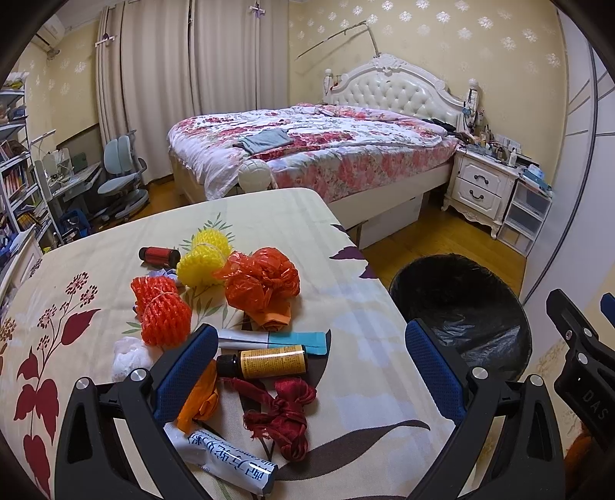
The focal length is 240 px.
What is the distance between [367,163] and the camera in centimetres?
88.9

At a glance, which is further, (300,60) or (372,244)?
(300,60)

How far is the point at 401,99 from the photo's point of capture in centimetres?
180.2

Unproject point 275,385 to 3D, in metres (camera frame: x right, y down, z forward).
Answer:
(-0.024, 0.092, 0.154)

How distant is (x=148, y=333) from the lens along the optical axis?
14.6cm

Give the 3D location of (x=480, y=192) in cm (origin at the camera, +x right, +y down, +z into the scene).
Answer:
(127.7, -49.6, 136.4)

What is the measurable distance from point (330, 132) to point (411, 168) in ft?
1.707

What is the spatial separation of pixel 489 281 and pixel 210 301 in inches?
18.22

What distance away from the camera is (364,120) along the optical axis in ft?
4.792

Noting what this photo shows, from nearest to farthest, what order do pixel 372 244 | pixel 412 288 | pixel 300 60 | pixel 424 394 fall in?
pixel 424 394
pixel 412 288
pixel 372 244
pixel 300 60

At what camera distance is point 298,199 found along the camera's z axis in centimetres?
41.3

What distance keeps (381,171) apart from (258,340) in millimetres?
986

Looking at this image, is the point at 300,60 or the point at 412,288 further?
the point at 300,60

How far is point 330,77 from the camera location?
2.331 metres

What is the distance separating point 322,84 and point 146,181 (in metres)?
2.548

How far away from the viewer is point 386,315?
22.4 centimetres

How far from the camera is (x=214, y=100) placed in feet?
7.239
